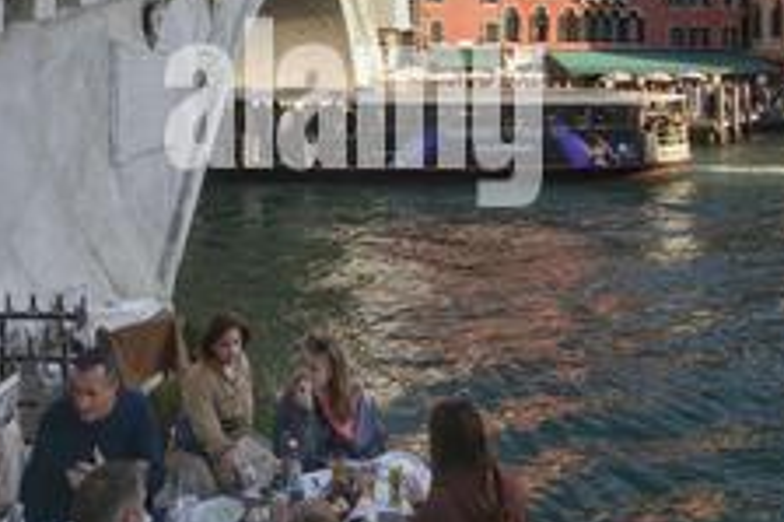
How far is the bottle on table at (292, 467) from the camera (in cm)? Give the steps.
Opposite edges: (293, 437), (293, 504)
Real size ~ 31.1 cm
Size in the image = 504 - 437 = 67 px
Focal length ~ 950 px
Distance = focal length * real size / size in the image = 950 * 31.1 / 67 = 441.0 cm
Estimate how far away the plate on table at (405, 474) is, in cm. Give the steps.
Opposite edges: (374, 477), (430, 477)
Real size ~ 25.8 cm
Size in the image = 430 - 374 = 56 px
Distance = focal length * real size / size in the image = 950 * 25.8 / 56 = 437.7 cm
